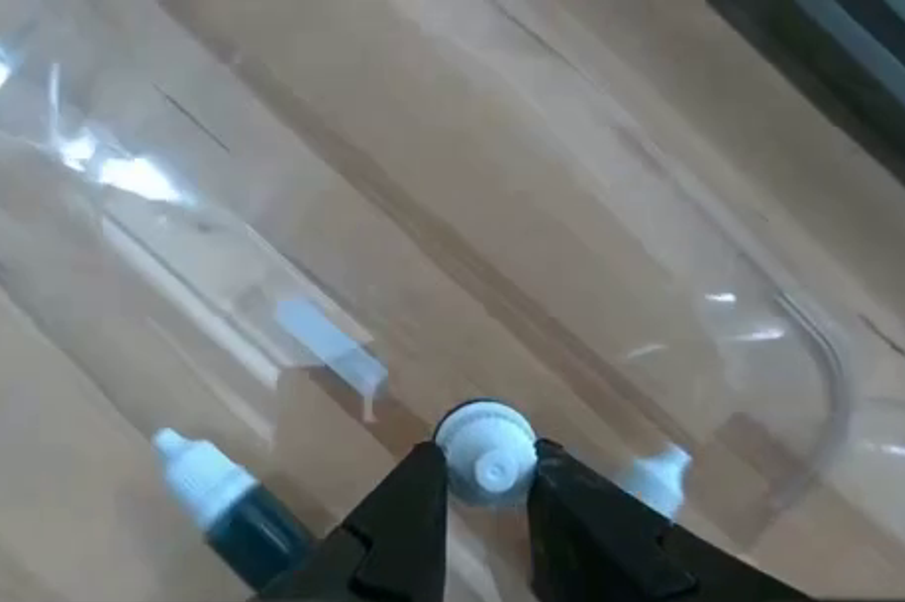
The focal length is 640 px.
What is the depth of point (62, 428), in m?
0.170
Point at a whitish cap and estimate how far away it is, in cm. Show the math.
Location: (226, 503)
Opposite edges: (173, 490), (216, 447)
Span in pixels = sqrt((216 - 173)^2 + (490 - 447)^2) = 61 px
Real span: about 1.4 cm
Depth = focal length * real span / span in pixels = 640 * 1.4 / 61 = 14.7 cm
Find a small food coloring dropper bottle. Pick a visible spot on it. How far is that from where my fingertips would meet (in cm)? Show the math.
Where the fingertips would meet: at (491, 467), depth: about 10.9 cm
Small food coloring dropper bottle: at (482, 446), depth: about 9.9 cm
Forward = object depth - fingertip depth = 9.9 - 10.9 = -1.0 cm
Right of the fingertips: about -0.2 cm
Down from the fingertips: about -0.5 cm
Distance = sqrt(forward^2 + right^2 + down^2) = sqrt((-1.0)^2 + (-0.2)^2 + (-0.5)^2) = 1.1 cm
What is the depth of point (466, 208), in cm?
16.3
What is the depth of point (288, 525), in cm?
15.0
